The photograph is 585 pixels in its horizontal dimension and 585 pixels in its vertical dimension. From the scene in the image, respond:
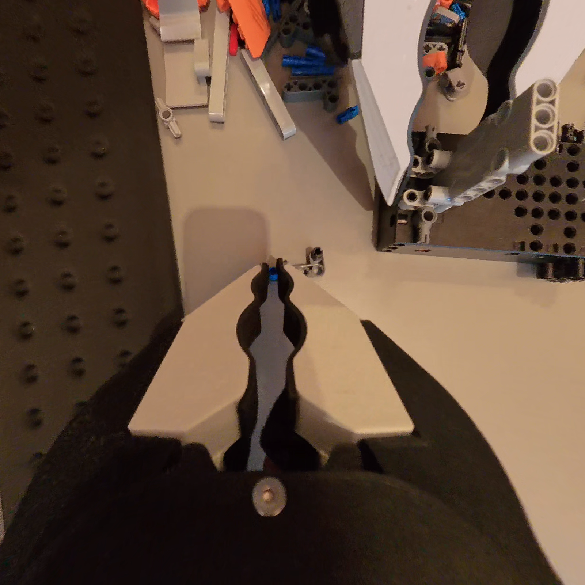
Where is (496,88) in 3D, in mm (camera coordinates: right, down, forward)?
(75, -75, 114)

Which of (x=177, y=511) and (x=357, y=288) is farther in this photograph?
(x=357, y=288)

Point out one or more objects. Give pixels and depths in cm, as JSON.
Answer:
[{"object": "small grey L-shaped beam", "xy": [313, 265], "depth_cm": 16.5}, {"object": "beige table", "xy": [454, 360], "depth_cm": 17.1}]

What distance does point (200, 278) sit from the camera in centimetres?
16.4

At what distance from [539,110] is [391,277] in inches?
3.63

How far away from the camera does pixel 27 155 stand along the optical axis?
140mm

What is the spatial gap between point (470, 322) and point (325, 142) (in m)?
0.131

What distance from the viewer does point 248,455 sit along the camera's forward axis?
16.1cm

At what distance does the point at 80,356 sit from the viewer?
0.138 metres

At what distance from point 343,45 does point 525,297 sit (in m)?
0.160

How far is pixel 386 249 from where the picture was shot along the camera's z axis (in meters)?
0.163

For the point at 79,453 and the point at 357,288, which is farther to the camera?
the point at 357,288

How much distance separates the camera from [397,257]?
0.172 metres

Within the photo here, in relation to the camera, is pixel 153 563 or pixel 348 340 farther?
pixel 348 340

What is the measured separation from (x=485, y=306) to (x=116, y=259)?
0.201 m

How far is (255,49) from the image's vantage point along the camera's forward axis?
0.520ft

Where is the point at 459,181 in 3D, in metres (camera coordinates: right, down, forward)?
(0.067, -0.045, 0.124)

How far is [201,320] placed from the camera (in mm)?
93
